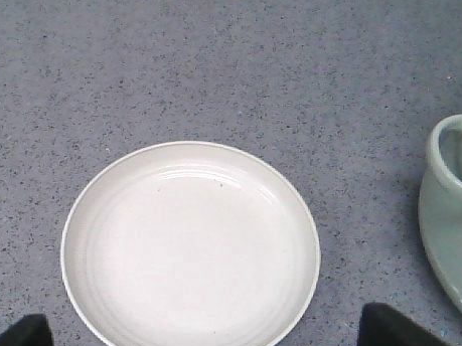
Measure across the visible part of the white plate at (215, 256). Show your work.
Physical size: about 19.2 cm
Endpoints: (61, 256), (319, 256)
Size in the image = 319 - 61 = 258 px
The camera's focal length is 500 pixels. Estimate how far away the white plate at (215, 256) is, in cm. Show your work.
Distance = focal length * physical size / size in the image = 500 * 19.2 / 258 = 37.2 cm
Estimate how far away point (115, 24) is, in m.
0.55
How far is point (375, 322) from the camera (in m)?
0.11
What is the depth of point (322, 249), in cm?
41.4
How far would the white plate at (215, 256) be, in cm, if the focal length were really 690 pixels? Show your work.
Distance = focal length * physical size / size in the image = 690 * 19.2 / 258 = 51.3 cm
